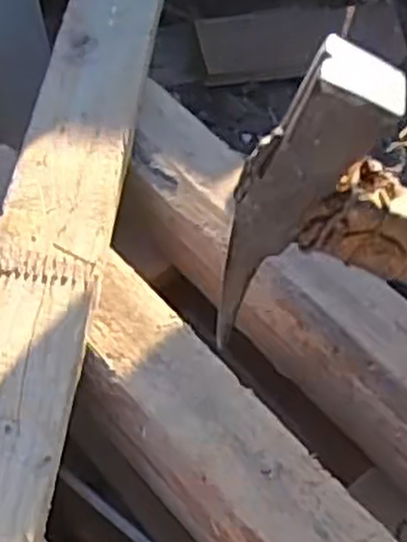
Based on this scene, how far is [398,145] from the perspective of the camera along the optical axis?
1213 millimetres

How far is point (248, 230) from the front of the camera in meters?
0.316

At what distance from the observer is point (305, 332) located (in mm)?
644

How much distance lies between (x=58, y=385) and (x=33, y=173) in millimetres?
193

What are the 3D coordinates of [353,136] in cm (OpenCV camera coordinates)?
(4.9, -4.4, 28.3)

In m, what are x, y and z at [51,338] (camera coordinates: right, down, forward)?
(-0.106, 0.047, 0.540)

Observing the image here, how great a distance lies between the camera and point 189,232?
0.707 meters

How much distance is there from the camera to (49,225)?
601mm

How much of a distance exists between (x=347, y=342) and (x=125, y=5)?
15.33 inches

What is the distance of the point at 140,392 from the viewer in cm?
58.1

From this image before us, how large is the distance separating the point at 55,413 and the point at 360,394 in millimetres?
253

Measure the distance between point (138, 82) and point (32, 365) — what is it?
0.329m

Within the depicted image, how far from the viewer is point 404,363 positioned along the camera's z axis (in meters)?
0.629

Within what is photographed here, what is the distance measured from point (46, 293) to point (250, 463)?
0.193 m

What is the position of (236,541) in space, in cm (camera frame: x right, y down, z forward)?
(2.3, 18.6, 52.8)

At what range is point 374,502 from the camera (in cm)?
64.0

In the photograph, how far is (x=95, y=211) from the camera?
61.6 centimetres

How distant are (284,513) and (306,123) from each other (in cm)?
34.0
